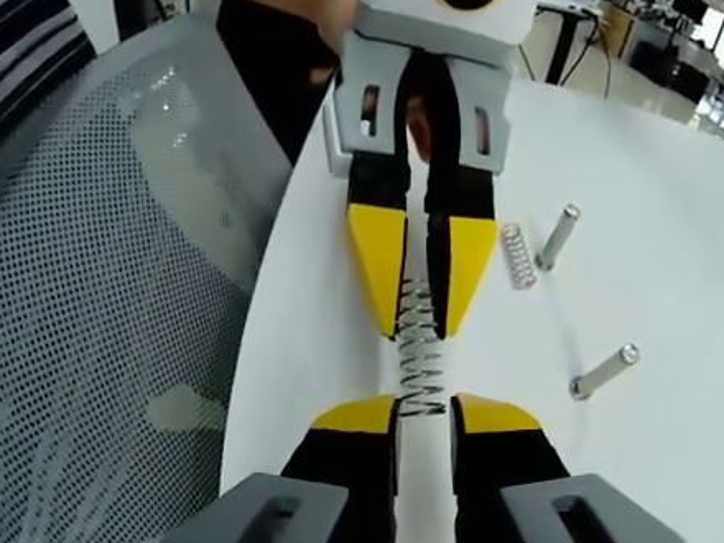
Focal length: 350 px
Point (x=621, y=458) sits 14.7 cm from the camera.
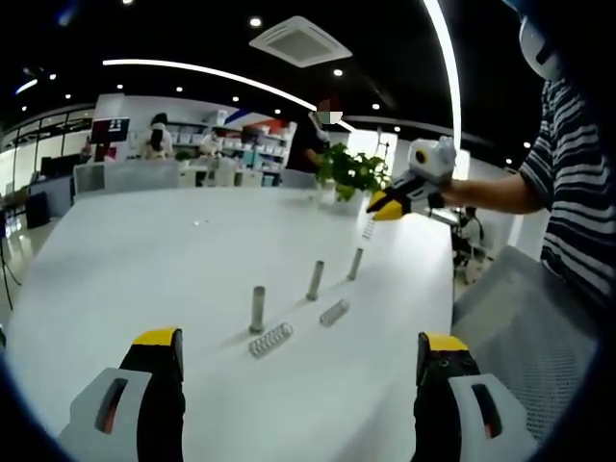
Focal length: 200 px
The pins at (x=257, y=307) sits 19.1 cm from the camera.
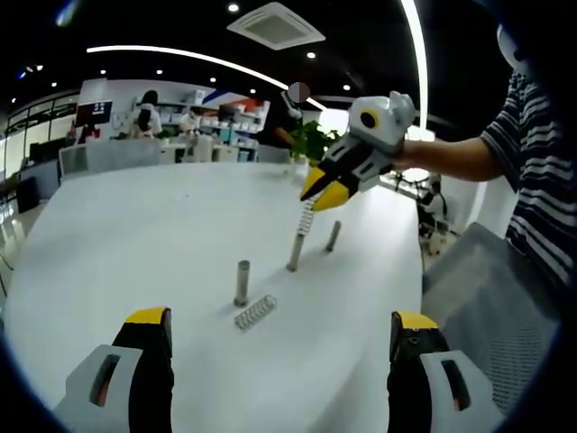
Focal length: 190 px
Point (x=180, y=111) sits 364.5 cm from the camera.
